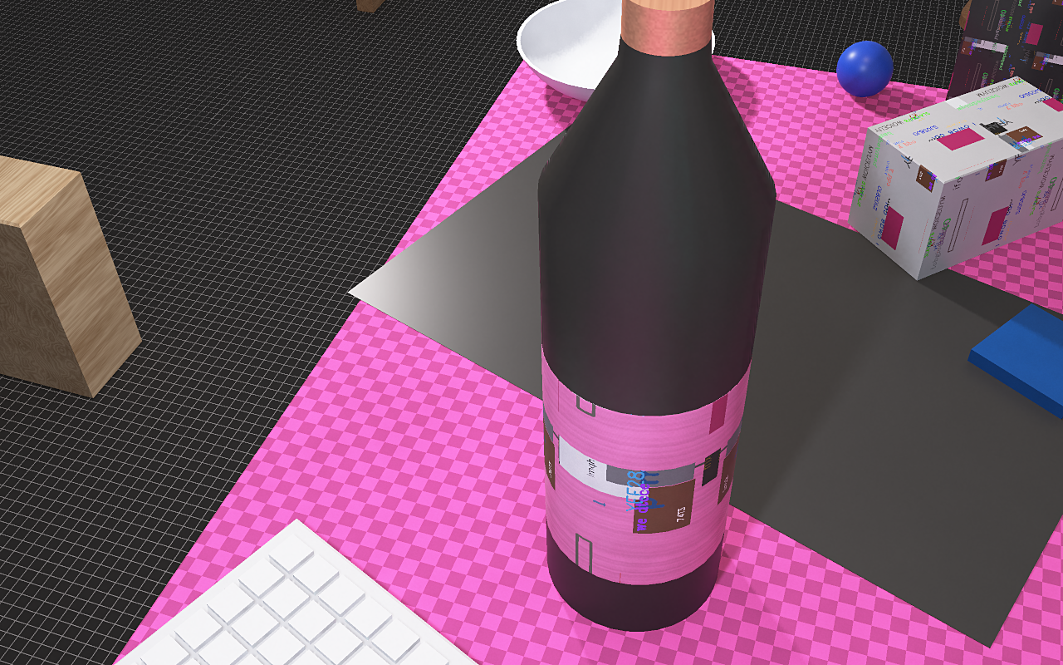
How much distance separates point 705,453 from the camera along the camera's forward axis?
0.46m

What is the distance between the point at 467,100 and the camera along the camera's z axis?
2.61 meters

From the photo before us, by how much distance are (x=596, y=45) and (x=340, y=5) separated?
2188mm

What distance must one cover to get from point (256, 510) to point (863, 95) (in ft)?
1.85

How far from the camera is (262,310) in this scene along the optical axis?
2.09 metres

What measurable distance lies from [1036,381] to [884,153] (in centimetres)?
17.0

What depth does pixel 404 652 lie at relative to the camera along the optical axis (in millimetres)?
519

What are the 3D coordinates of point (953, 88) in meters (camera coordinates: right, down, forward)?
(0.319, -0.184, 0.844)

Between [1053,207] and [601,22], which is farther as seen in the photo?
[601,22]

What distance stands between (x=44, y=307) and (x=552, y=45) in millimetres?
1194

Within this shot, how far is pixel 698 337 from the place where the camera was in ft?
1.34

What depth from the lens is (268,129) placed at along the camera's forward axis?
2537 millimetres

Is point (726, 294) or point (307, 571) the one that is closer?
point (726, 294)

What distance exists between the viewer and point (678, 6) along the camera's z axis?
13.83 inches

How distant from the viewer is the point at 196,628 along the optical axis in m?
0.53

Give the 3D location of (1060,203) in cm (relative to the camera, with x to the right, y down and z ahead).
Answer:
(35.4, -8.6, 74.7)

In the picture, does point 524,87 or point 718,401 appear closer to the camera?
point 718,401
